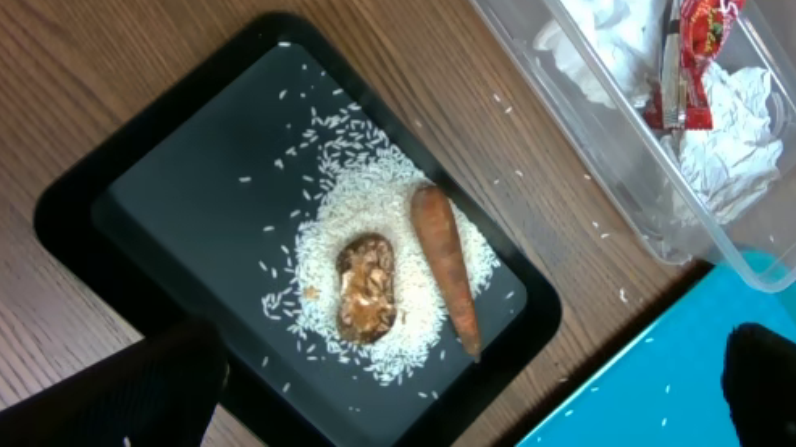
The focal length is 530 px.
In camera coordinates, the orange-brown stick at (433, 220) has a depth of thirty-three centimetres.
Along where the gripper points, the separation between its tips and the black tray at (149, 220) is twenty centimetres.
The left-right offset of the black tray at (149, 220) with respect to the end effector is twenty centimetres to the left.
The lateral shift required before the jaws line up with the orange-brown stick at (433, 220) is three centimetres to the left.
